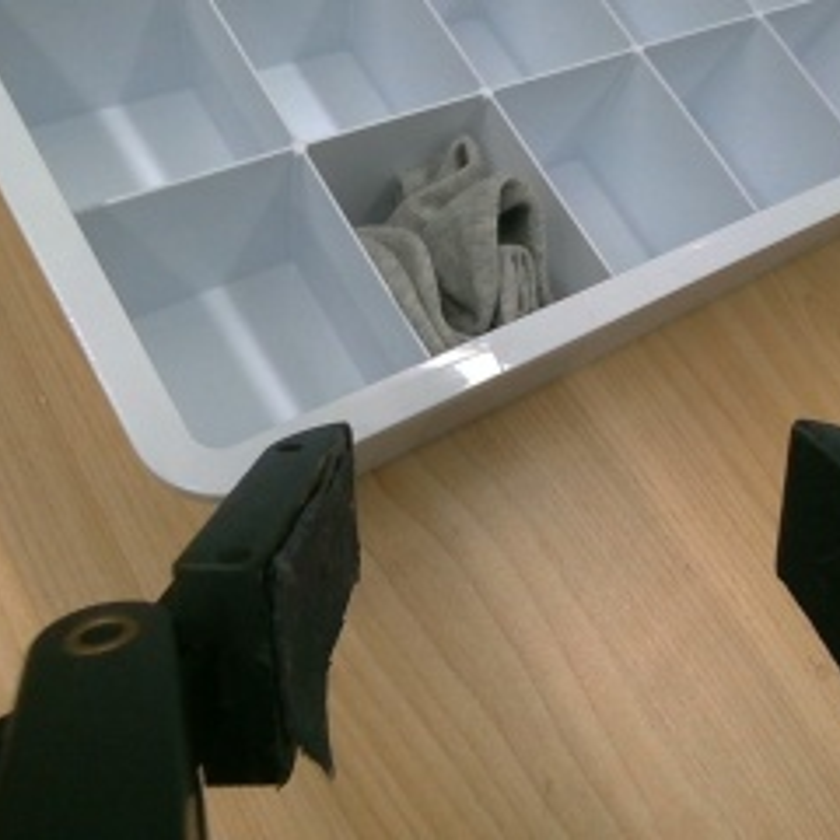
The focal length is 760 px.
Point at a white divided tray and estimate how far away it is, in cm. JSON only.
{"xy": [201, 131], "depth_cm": 24.8}
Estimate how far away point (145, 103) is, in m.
0.245
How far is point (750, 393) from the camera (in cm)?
27.7
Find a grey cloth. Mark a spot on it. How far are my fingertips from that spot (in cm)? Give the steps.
Where the fingertips would meet: pixel (566, 464), depth ≈ 11.2 cm
Grey cloth: pixel (460, 246), depth ≈ 19.8 cm
Ahead = object depth − fingertip depth = 19.8 − 11.2 = 8.6 cm
Right of the fingertips ≈ -2.1 cm
Down from the fingertips ≈ -5.1 cm
Total distance = √(ahead² + right² + down²) = √(8.6² + (-2.1)² + (-5.1)²) = 10.2 cm
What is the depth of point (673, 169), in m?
0.253
